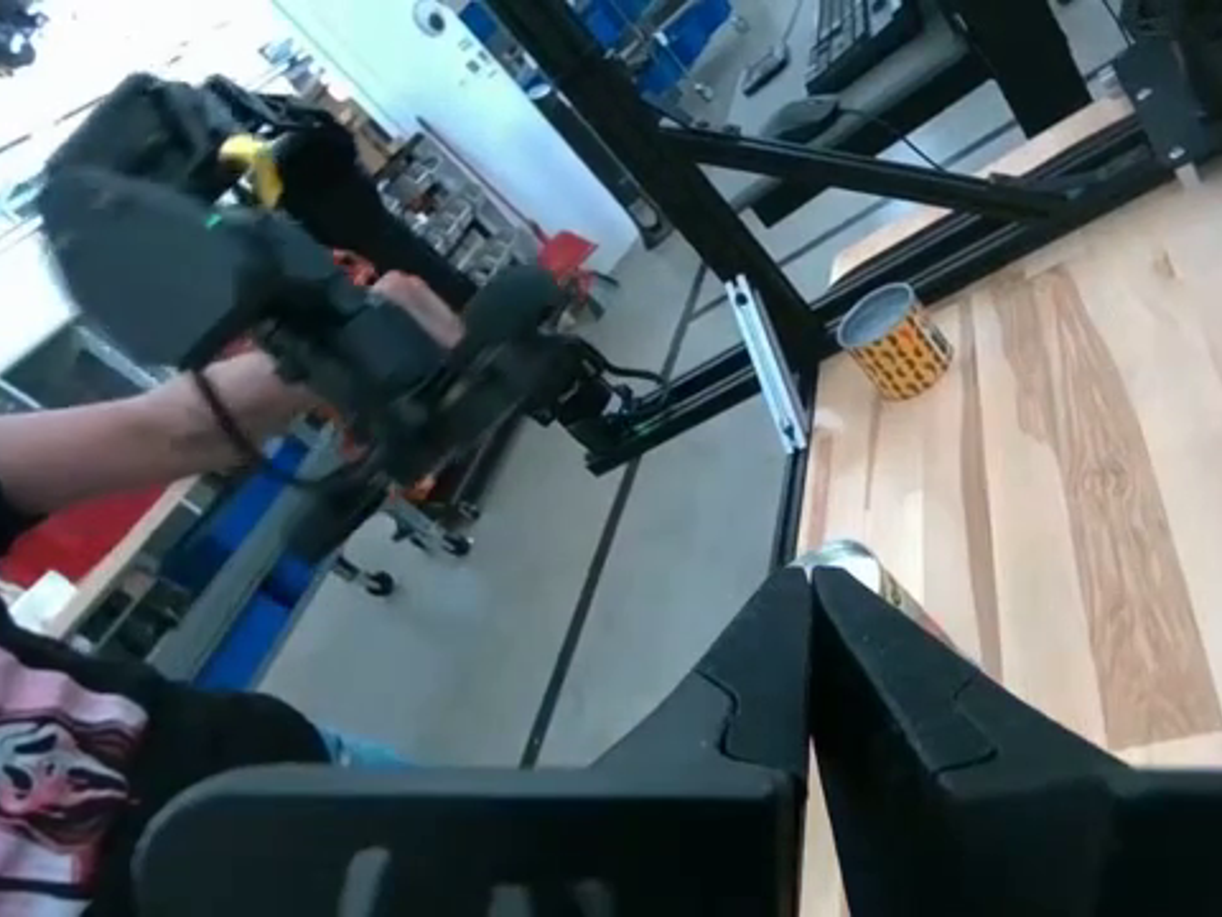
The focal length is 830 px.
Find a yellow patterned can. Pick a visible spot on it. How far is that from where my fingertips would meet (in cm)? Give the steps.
Where the fingertips would meet: pixel (811, 605), depth ~ 10.9 cm
Yellow patterned can: pixel (887, 334), depth ~ 57.2 cm
Ahead = object depth - fingertip depth = 57.2 - 10.9 = 46.3 cm
Right of the fingertips ~ 9.7 cm
Down from the fingertips ~ -10.8 cm
Straight-line distance = sqrt(ahead**2 + right**2 + down**2) = sqrt(46.3**2 + 9.7**2 + (-10.8)**2) = 48.5 cm
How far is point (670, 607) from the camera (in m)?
2.21
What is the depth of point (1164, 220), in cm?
54.7
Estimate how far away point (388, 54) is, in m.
3.94
